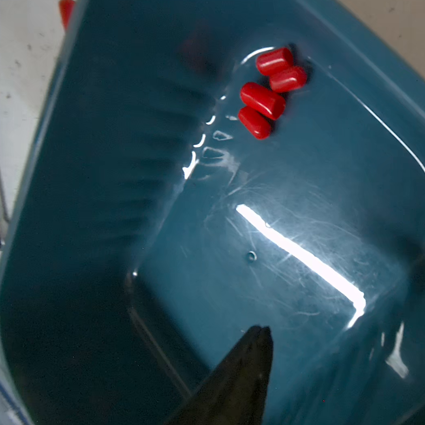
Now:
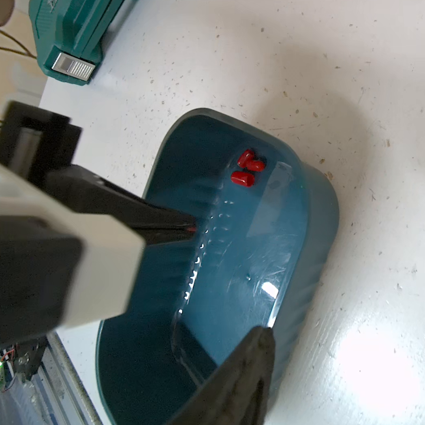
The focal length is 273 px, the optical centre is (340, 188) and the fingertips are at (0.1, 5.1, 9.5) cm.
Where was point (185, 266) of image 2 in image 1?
[147, 205]
